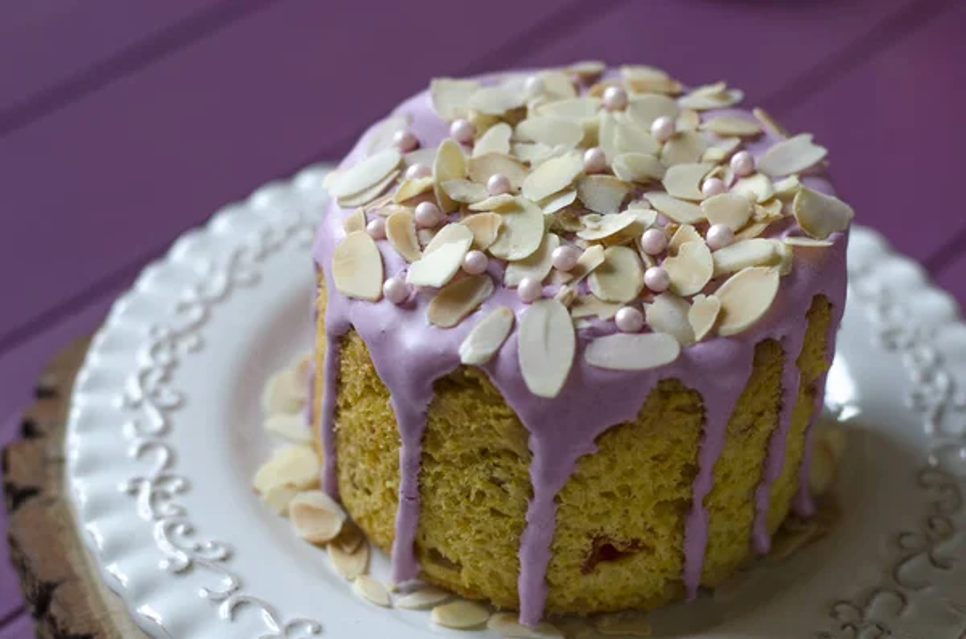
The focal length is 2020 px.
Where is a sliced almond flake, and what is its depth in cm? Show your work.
Pixel: (631, 351)
Edges: (585, 354), (680, 348)
Span in pixels = sqrt((680 - 585)^2 + (354 - 348)^2) = 95 px
True span ≈ 1.9 cm
Depth = focal length * true span / span in pixels = 2020 * 1.9 / 95 = 40.4 cm
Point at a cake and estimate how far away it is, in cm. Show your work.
Pixel: (577, 333)
Edges: (456, 589), (697, 87)
Span in pixels = sqrt((697 - 456)^2 + (589 - 87)^2) = 557 px
True span ≈ 11.7 cm
Depth = focal length * true span / span in pixels = 2020 * 11.7 / 557 = 42.4 cm
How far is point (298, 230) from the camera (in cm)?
53.6
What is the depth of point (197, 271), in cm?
51.9
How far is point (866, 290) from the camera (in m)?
0.52
